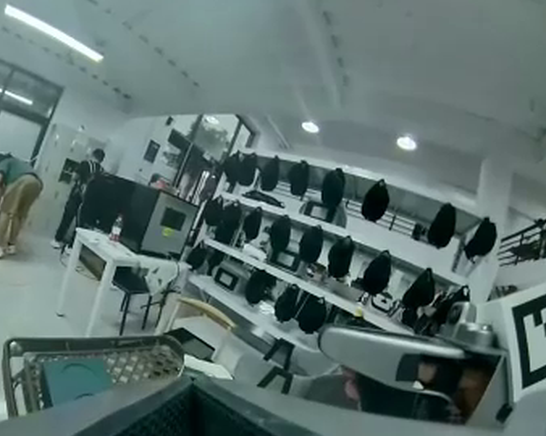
Query: Tell me how far into the scene the spot at (x=128, y=49) sits, measured from the camera.
Result: about 2.43 m
Query: Which one is more distant from the lens: the spot at (x=83, y=99) or the spot at (x=210, y=146)?
Result: the spot at (x=210, y=146)
Query: The spot at (x=4, y=139) — depth?
Result: about 2.26 m
Query: Depth check: which is nearer the camera, the spot at (x=78, y=58) or the spot at (x=4, y=202)?
Result: the spot at (x=4, y=202)
Query: At what distance from the camera does the spot at (x=118, y=70) appear?
Result: about 2.92 m
